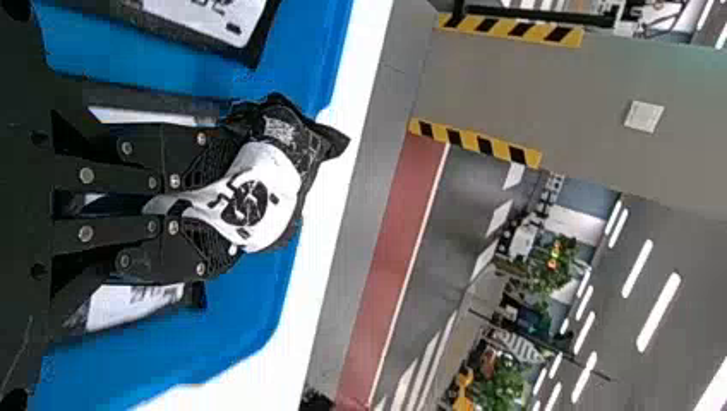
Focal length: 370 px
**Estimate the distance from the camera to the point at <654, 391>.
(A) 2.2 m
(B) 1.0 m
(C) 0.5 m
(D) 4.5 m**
D

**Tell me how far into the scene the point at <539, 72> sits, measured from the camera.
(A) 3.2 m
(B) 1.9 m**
B

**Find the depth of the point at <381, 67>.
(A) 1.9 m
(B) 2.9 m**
A

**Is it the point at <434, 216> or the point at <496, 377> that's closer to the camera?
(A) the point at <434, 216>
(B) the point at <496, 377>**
A

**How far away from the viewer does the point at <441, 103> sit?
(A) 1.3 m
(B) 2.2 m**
B

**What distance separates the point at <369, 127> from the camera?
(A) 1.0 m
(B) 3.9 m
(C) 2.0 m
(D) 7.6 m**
C

